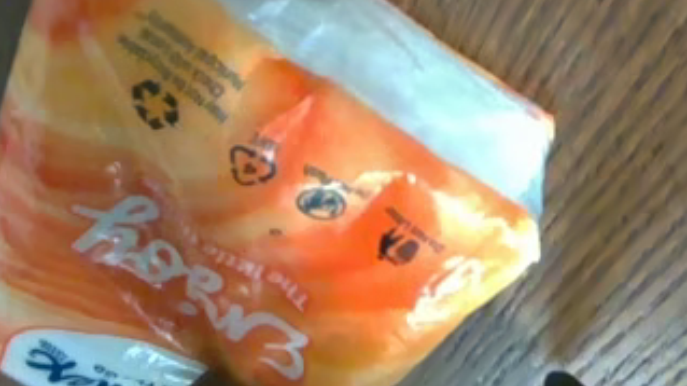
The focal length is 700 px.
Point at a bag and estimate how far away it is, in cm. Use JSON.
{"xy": [263, 197], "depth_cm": 7.5}
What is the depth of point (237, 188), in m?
0.075
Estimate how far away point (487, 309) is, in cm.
10.1
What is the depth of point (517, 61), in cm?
8.2
